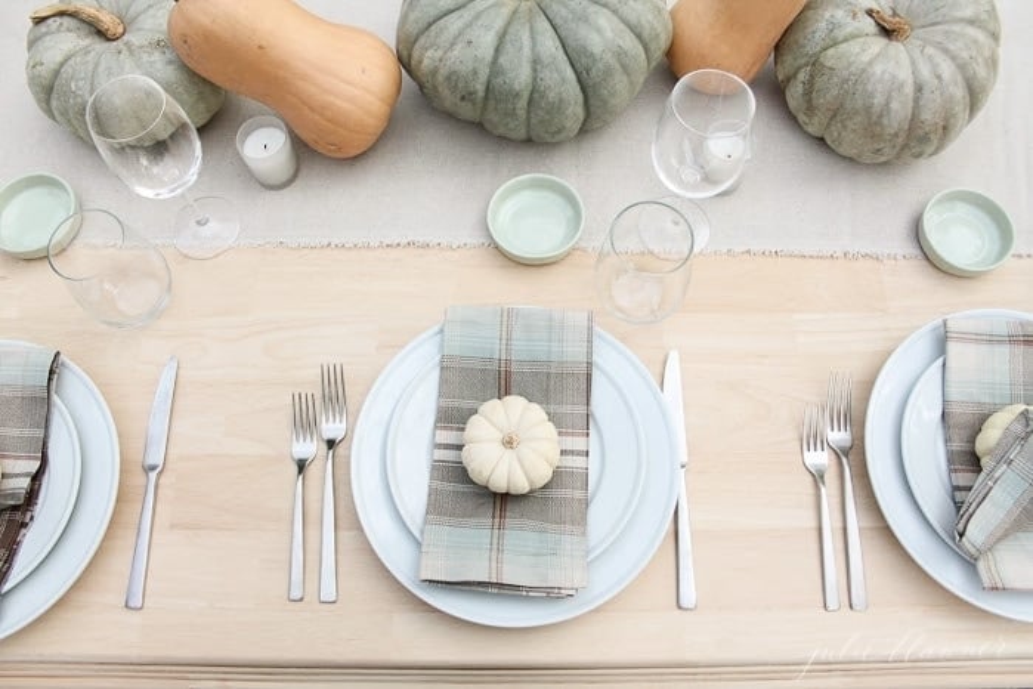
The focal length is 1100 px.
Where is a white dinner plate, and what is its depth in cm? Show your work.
Position in the image: (612, 534)
Edges: (352, 478), (674, 490)
Size in the image = √((674 - 352)² + (490 - 478)²) = 322 px
True size ≈ 27.4 cm
Distance from the camera = focal length · true size / size in the image = 1100 · 27.4 / 322 = 93.6 cm
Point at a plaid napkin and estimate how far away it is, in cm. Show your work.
Position in the image: (479, 513)
Edges: (503, 590), (520, 309)
Size in the image = √((520 - 503)² + (590 - 309)²) = 282 px
True size ≈ 23.9 cm
Distance from the camera = focal length · true size / size in the image = 1100 · 23.9 / 282 = 93.2 cm
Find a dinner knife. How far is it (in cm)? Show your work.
Position in the image: (683, 497)
Edges: (674, 349), (689, 609)
Size in the image = √((689 - 674)² + (609 - 349)²) = 260 px
True size ≈ 22.4 cm
Distance from the camera = focal length · true size / size in the image = 1100 · 22.4 / 260 = 94.8 cm
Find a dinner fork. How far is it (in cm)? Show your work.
Position in the image: (850, 507)
Edges: (835, 374), (859, 608)
Size in the image = √((859 - 835)² + (608 - 374)²) = 235 px
True size ≈ 21.1 cm
Distance from the camera = focal length · true size / size in the image = 1100 · 21.1 / 235 = 98.8 cm
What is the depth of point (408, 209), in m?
1.110
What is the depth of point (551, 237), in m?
1.081
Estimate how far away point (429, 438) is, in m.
0.955
